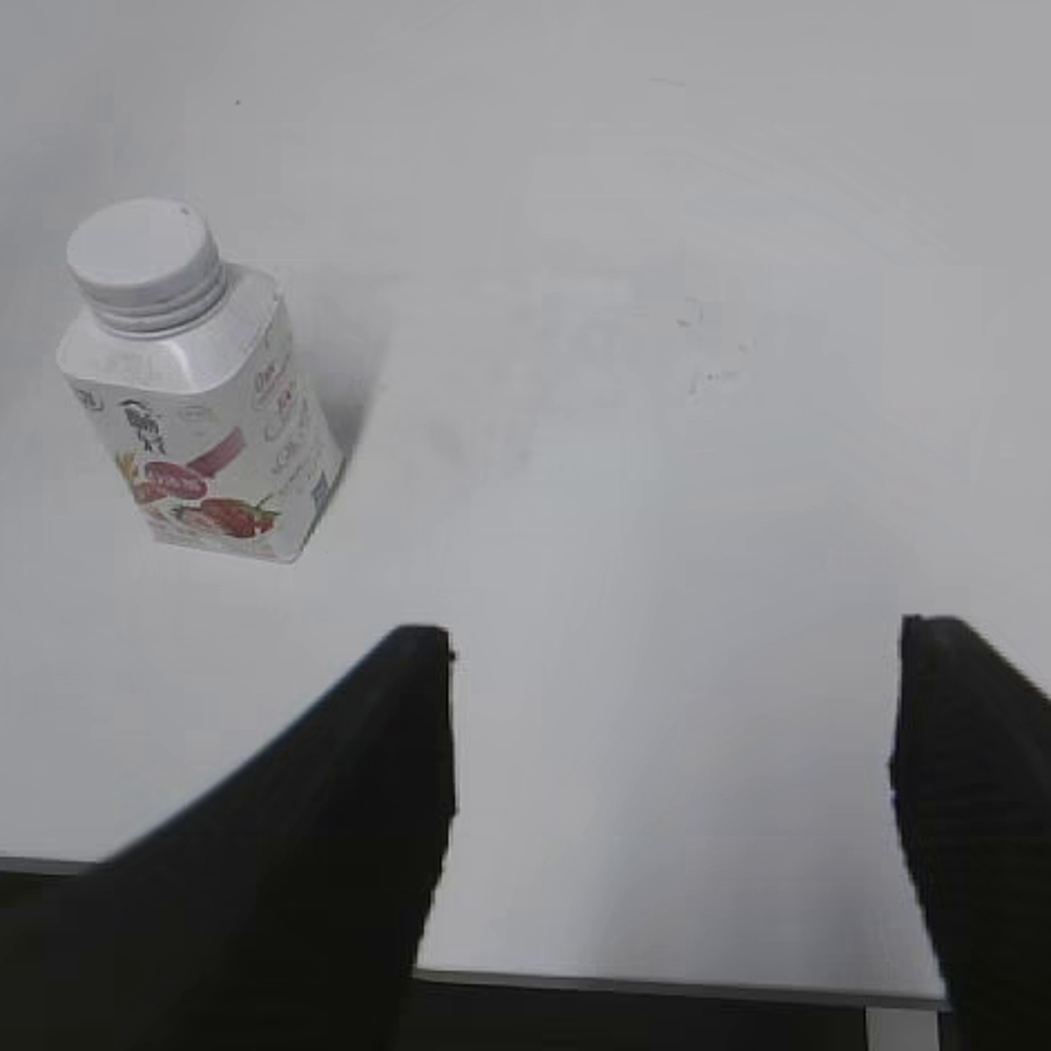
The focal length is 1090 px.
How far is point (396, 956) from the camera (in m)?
0.100
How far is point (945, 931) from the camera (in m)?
0.106
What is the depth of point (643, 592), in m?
0.388
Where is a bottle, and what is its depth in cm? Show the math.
Position in the image: (201, 434)
Edges: (96, 436), (293, 337)
Span in pixels = sqrt((293 - 96)^2 + (436 - 337)^2) = 220 px
True span: about 6.4 cm
Depth = focal length * true span / span in pixels = 1090 * 6.4 / 220 = 31.7 cm
